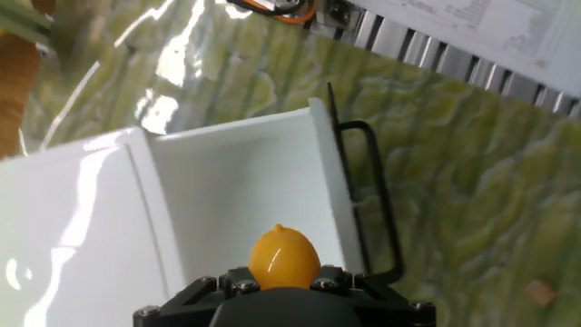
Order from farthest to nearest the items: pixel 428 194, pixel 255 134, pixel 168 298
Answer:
pixel 428 194 → pixel 255 134 → pixel 168 298

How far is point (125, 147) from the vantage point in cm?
30.2

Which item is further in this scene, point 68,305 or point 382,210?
point 382,210

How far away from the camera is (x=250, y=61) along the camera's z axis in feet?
1.636

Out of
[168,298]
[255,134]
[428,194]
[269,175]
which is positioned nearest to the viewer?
[168,298]

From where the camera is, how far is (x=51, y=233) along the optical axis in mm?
306

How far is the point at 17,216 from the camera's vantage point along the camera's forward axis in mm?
308

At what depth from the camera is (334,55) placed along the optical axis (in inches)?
19.27

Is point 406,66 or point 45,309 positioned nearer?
point 45,309

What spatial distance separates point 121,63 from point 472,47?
0.422 m

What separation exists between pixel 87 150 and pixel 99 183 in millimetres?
26

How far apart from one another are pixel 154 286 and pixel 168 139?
0.358ft

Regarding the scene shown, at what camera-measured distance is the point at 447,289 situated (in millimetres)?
473

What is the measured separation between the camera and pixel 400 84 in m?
0.482

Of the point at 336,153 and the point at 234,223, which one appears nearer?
the point at 336,153

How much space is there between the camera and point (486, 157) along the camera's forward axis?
18.55 inches

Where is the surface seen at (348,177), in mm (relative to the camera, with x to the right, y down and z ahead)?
(64, 21, 480)

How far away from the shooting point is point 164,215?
0.300m

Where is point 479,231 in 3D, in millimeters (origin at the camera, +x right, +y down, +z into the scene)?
(213, 82, 470)

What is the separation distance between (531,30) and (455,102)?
117mm

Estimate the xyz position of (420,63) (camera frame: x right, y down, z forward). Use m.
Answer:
(0.149, -0.113, 0.481)

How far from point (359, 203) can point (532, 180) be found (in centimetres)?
19.4

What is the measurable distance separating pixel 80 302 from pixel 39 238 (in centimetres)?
5.7
